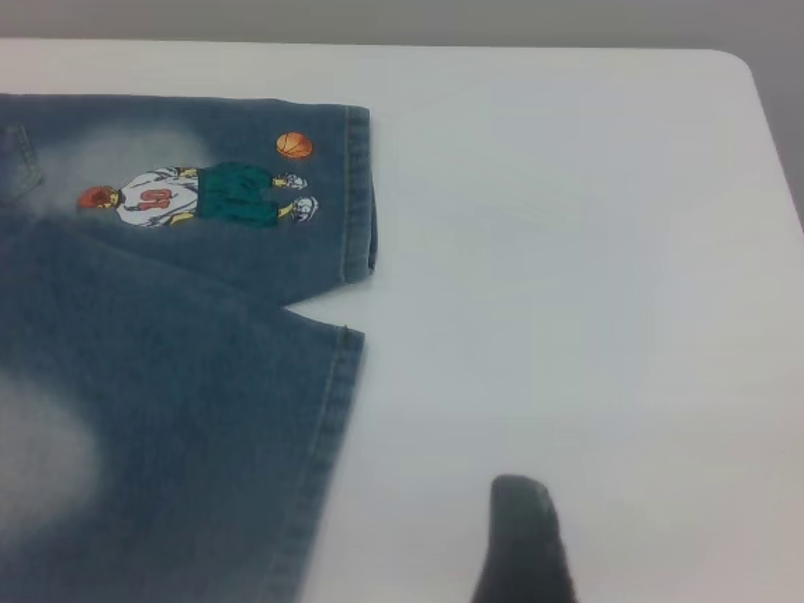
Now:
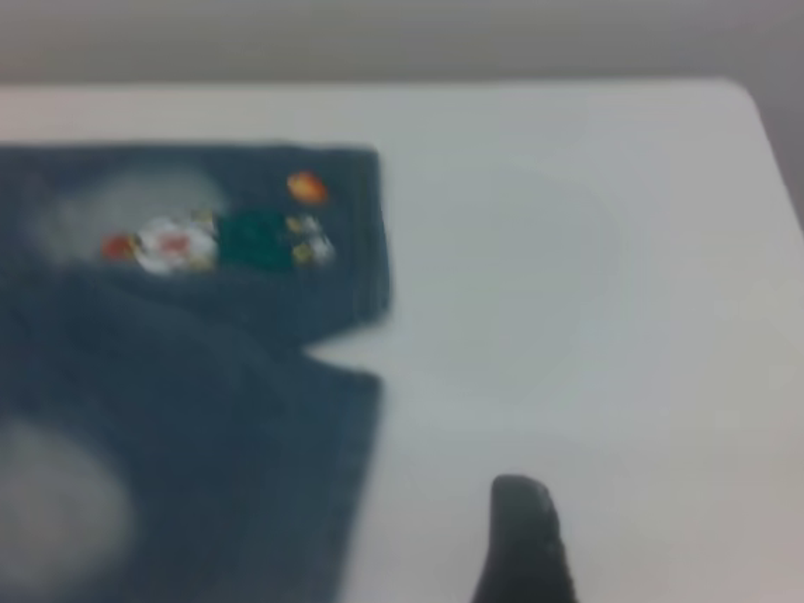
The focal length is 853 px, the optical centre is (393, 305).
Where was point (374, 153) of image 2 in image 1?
[366, 112]
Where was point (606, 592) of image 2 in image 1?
[583, 554]
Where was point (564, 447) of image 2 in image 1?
[546, 410]
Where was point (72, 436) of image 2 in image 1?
[46, 387]
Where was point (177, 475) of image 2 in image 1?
[152, 429]
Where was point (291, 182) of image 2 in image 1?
[280, 138]
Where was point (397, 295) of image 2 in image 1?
[382, 255]
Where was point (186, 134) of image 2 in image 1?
[172, 88]
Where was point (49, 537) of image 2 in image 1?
[20, 487]
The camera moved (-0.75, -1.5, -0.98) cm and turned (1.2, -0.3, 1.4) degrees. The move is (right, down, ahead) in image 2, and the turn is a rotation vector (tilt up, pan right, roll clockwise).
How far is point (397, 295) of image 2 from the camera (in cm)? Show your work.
In image 1: (382, 255)
Lens distortion: small
With the camera's turn undone = (382, 255) rotated by (-1.2, 0.3, -1.4) degrees = (385, 273)
Disparity in y = 273 − 295 = -22 px
Pixels from centre = 273 − 305 = -32 px
Depth = (focal length × move down − pixels from centre × move ahead) ÷ disparity = (853 × (-1.5) − (-32) × (-0.98)) ÷ (-22) = (-1279.5 − 31.36) ÷ (-22) = -1310.86 ÷ (-22) = 59.6 cm
